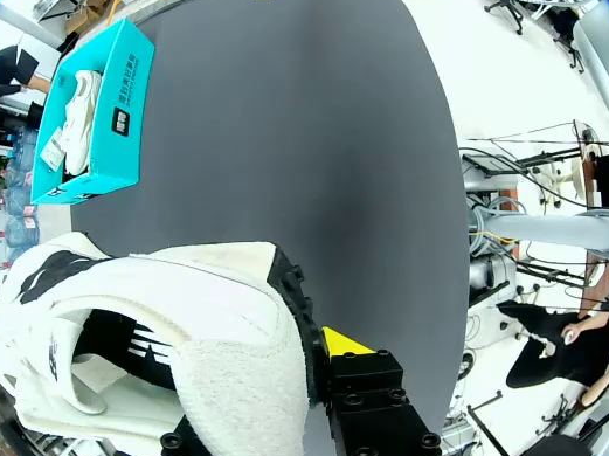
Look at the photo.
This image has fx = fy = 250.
So how far away from us is the spot at pixel (303,32) in this picture? Give it in cm. Answer in JSON.
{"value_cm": 43.4}

Give me the depth of the spot at pixel (343,201). Give it in cm. Answer in JSON.
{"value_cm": 44.2}

From where this photo was taken, how far away is the spot at pixel (442,419)? Give it in cm. Answer in JSON.
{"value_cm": 45.2}

How far from the camera would you say the spot at pixel (445,302) is? Give it in cm. Answer in JSON.
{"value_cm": 44.2}

